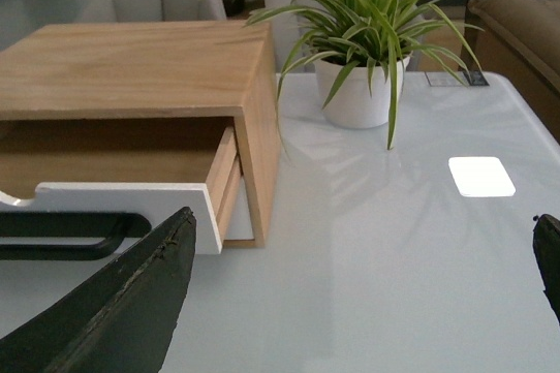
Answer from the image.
teleop check: sideways distance from claw to the drawer at column 152, row 167? A rough figure will do. Reply in plain English. Answer: Roughly 207 millimetres to the left for the drawer at column 152, row 167.
Forward distance along the gripper's axis, fingertips to the drawer at column 152, row 167? A rough figure will do. Tell me briefly. Answer: 298 millimetres along the approach axis.
